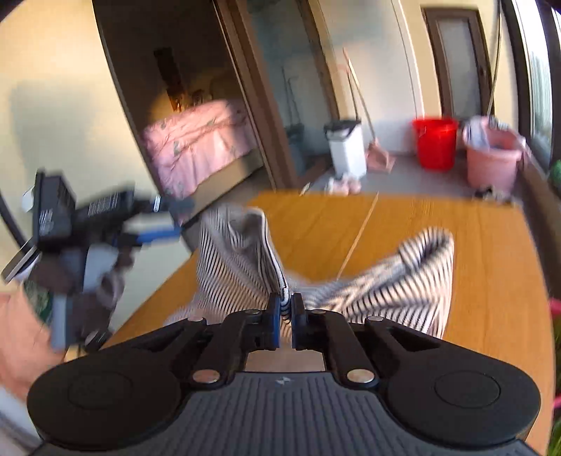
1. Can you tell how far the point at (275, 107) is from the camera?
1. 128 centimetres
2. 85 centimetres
1
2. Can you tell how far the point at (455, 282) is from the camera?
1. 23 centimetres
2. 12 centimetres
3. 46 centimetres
1
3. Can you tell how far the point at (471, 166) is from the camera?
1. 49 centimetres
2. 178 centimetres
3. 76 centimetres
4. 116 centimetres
4
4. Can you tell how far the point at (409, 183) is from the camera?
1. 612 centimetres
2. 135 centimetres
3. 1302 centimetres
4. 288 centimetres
2
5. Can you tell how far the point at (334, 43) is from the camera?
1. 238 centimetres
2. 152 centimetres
2
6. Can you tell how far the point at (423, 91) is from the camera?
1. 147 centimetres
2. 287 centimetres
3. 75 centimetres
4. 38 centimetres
1
